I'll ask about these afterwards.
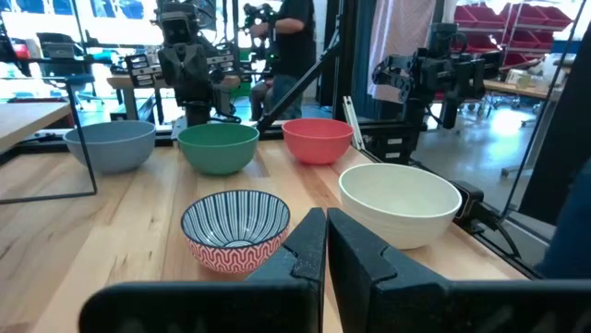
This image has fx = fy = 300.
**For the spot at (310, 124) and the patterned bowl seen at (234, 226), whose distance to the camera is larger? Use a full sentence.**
In this photo, of the spot at (310, 124) and the patterned bowl seen at (234, 226), the more distant one is the spot at (310, 124).

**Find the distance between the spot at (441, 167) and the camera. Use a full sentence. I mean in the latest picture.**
From where the picture was taken, the spot at (441, 167) is about 249.7 centimeters away.

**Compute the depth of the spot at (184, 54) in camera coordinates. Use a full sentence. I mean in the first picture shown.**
Measured from the camera, the spot at (184, 54) is 50.1 centimeters away.

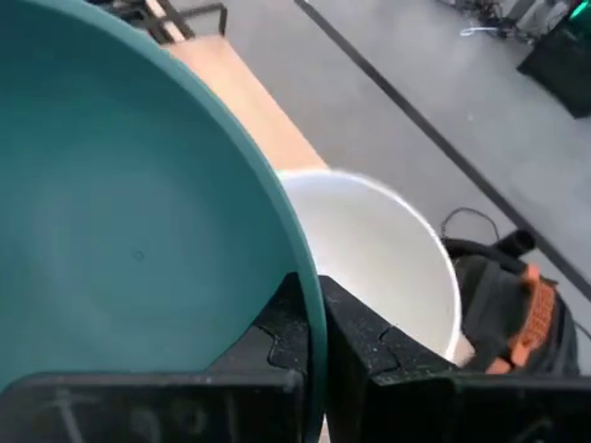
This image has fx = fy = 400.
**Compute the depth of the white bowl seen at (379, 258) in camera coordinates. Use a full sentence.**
The range from the camera to the white bowl seen at (379, 258) is 27.5 centimeters.

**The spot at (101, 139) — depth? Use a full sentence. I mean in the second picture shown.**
Seen from the camera, the spot at (101, 139) lies at a depth of 11.5 centimeters.

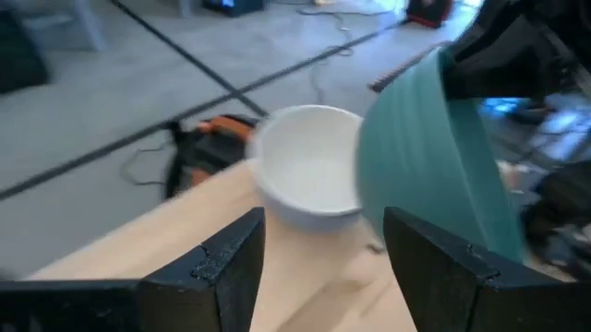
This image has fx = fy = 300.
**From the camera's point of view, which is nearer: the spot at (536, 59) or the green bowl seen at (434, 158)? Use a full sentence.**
From the camera's viewpoint, the closer of the spot at (536, 59) and the green bowl seen at (434, 158) is the green bowl seen at (434, 158).

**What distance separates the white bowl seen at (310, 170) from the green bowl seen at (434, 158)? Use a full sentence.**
The vector from the white bowl seen at (310, 170) to the green bowl seen at (434, 158) has a length of 24.1 centimeters.

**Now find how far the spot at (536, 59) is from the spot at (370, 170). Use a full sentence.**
The real-world distance between the spot at (370, 170) and the spot at (536, 59) is approximately 12.2 centimeters.

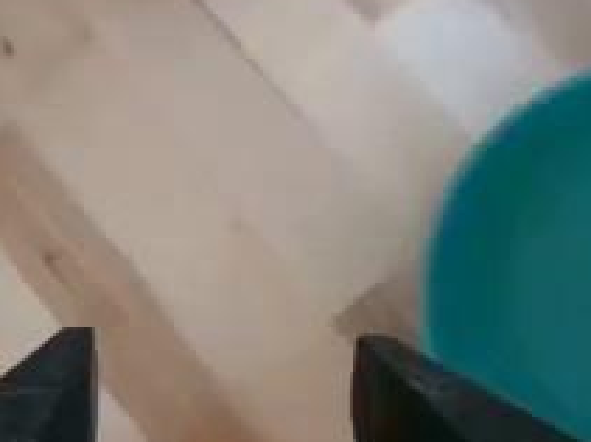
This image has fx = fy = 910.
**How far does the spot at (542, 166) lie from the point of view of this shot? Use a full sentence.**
The z-distance from the camera to the spot at (542, 166) is 33.8 centimeters.

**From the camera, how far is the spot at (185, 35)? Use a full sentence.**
The picture puts the spot at (185, 35) at a depth of 37.6 centimeters.

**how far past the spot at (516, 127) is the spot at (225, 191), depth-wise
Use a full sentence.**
The distance from the camera to the spot at (225, 191) exceeds that to the spot at (516, 127) by 6.3 centimeters.

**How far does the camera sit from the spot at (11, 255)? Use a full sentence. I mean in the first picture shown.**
The depth at the spot at (11, 255) is 33.6 centimeters.

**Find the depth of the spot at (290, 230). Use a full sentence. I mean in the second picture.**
Measured from the camera, the spot at (290, 230) is 8.7 centimeters away.

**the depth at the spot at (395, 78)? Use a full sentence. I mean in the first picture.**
The spot at (395, 78) appears at a camera distance of 92.2 centimeters.

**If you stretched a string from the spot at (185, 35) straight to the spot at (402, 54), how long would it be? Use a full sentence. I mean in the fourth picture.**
The real-world distance between the spot at (185, 35) and the spot at (402, 54) is approximately 8.8 centimeters.

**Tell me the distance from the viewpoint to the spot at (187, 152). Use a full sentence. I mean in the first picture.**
Measured from the camera, the spot at (187, 152) is 53.3 centimeters away.

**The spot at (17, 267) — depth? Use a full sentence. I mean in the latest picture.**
The distance between the lens and the spot at (17, 267) is 37.1 centimeters.

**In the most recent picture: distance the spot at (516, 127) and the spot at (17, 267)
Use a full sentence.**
In the real scene, the spot at (516, 127) and the spot at (17, 267) are separated by 20.3 centimeters, point to point.

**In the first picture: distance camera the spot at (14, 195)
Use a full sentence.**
The spot at (14, 195) sits 45.4 centimeters from the camera.

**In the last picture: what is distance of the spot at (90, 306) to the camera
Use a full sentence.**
The depth of the spot at (90, 306) is 37.0 centimeters.

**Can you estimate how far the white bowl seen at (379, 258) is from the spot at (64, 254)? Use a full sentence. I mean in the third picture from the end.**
As the crow flies, the spot at (64, 254) to the white bowl seen at (379, 258) is 19.7 centimeters.

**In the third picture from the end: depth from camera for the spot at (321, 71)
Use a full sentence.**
The spot at (321, 71) is at a depth of 189.7 centimeters.

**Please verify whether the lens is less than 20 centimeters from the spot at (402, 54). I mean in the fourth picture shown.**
No.

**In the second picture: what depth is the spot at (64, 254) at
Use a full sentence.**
From where the picture was taken, the spot at (64, 254) is about 13.3 centimeters away.

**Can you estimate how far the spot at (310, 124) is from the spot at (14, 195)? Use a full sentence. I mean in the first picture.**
Measured in 3D, the distance from the spot at (14, 195) to the spot at (310, 124) is 54.0 centimeters.

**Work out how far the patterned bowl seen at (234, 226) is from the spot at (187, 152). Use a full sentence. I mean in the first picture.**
The Euclidean distance from the patterned bowl seen at (234, 226) to the spot at (187, 152) measures 21.3 centimeters.

